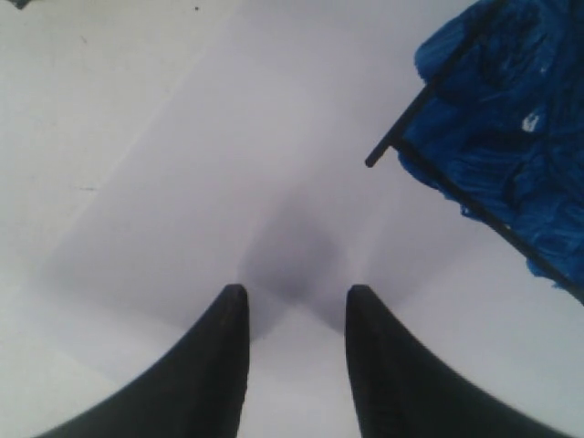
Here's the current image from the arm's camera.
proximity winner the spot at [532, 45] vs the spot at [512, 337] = The spot at [532, 45]
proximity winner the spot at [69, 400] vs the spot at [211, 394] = The spot at [211, 394]
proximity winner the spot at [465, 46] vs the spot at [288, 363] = The spot at [465, 46]
